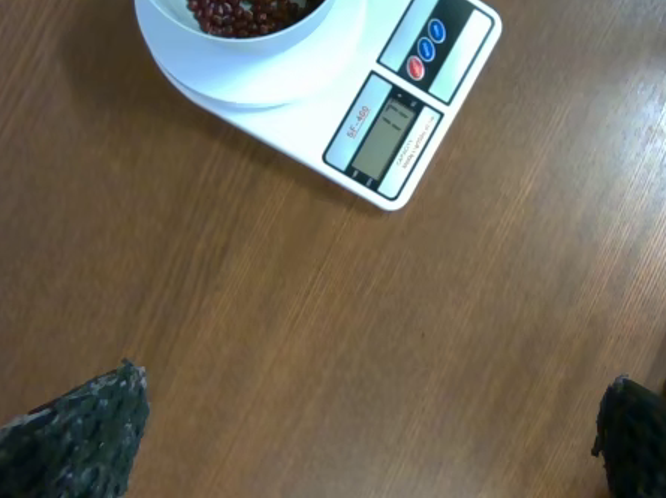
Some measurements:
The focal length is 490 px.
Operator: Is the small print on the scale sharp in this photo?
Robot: No, the image is a little soft and the smallest print is hard to read.
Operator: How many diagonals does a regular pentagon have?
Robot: Five diagonals
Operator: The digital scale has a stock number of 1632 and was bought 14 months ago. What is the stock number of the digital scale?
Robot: The stock number of the digital scale is 1632.
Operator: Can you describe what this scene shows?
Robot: A white digital kitchen scale sits on a brown wood-grain surface, with a white bowl of small, shiny dark red pieces on top of it. Two dark, rough-textured gripper fingers show at the lower left and lower right, and the surface between them is empty.
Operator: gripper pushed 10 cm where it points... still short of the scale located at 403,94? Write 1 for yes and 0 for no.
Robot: 1
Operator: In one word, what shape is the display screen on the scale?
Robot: Rectangular
